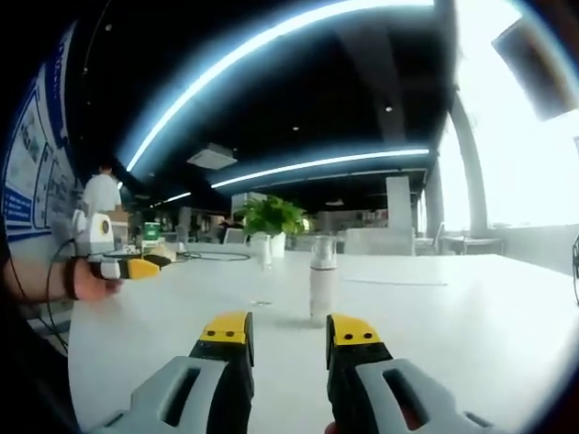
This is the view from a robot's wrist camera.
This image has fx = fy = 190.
<question>Tell me which of pixel (281, 266) and pixel (392, 216) sits nearer to the lens.</question>
<answer>pixel (281, 266)</answer>
<question>Tell me which of pixel (167, 164) and pixel (443, 139) sits nearer to the lens.</question>
<answer>pixel (443, 139)</answer>
<question>Could you work out the distance between pixel (443, 139) and pixel (392, 216) (meters)?</question>
<answer>2.46 m</answer>
